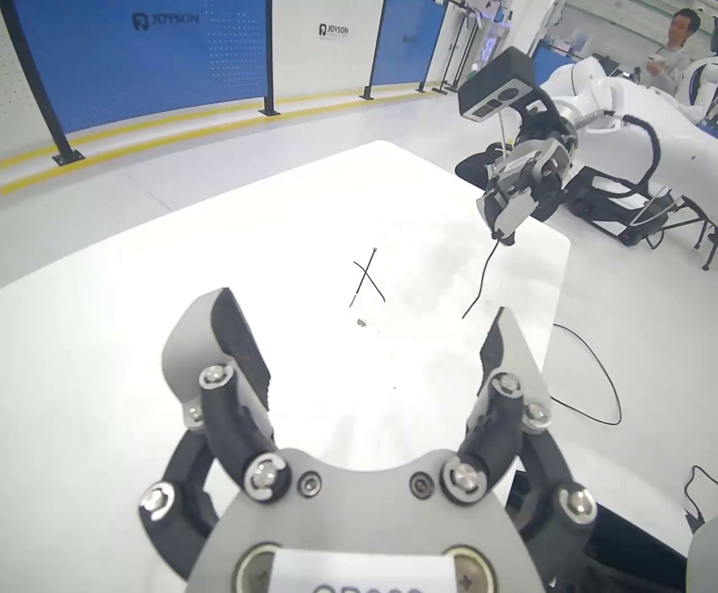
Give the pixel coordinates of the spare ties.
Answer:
[368, 277]

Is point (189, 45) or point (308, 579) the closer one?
point (308, 579)

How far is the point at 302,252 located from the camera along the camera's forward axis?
427 millimetres

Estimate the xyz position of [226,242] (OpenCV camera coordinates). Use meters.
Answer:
(-0.211, -0.082, 0.405)

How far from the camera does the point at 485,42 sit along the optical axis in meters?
3.67

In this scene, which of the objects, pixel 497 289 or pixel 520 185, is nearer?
pixel 520 185

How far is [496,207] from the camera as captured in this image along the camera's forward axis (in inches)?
11.01

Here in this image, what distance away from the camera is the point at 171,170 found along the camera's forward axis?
1464 millimetres

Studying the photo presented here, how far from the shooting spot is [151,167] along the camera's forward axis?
144.1 centimetres

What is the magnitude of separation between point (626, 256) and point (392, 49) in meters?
3.17

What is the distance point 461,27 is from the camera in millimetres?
3491

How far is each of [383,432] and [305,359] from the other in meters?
0.12

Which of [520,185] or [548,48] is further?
[548,48]

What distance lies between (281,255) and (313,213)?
12.4 centimetres

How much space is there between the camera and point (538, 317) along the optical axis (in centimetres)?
44.2

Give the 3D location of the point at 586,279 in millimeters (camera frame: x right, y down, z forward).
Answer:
(1409, -109, 1655)

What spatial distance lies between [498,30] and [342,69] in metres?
2.74

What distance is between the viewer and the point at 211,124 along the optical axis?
185.2 cm

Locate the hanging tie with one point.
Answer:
(482, 281)
